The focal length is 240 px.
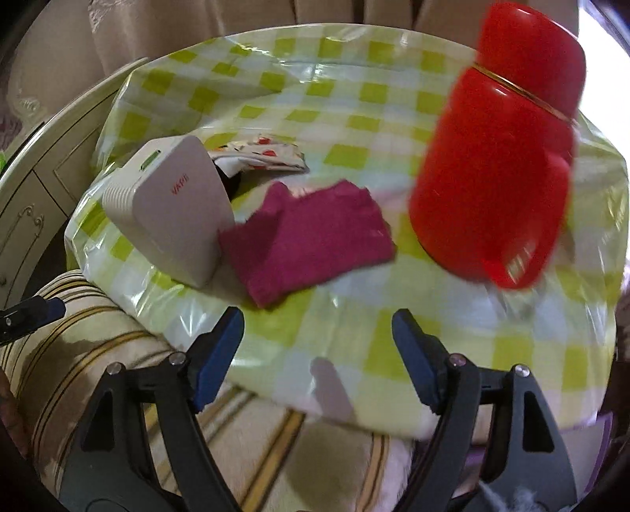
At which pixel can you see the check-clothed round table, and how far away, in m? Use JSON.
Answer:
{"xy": [354, 339], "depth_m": 0.175}

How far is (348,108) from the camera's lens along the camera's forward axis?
0.402 metres

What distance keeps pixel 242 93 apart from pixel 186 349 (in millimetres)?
478

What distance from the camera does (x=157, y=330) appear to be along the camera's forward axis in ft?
0.599

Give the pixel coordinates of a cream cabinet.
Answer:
[36, 197]

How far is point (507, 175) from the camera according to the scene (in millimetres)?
113

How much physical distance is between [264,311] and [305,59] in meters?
0.527

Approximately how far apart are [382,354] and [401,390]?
1.28 inches

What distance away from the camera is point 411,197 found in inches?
9.12

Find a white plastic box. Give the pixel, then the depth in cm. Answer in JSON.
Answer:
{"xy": [169, 208], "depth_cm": 14.2}

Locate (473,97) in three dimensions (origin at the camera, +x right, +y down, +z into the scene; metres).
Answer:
(0.101, -0.097, 0.112)

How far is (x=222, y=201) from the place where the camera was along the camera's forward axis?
202 mm

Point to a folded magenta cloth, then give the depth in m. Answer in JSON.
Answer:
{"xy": [310, 240], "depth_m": 0.210}

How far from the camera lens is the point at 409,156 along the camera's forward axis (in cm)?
30.4

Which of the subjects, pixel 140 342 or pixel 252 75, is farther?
pixel 252 75

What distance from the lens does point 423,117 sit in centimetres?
37.4

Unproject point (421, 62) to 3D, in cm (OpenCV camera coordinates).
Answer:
(21.2, -37.9, 36.1)

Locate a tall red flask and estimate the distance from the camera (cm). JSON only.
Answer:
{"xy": [500, 157], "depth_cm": 11.2}

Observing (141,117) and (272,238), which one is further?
(141,117)

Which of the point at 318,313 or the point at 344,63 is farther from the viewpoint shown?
the point at 344,63

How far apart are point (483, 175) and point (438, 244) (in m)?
0.080

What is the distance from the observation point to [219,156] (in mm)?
246
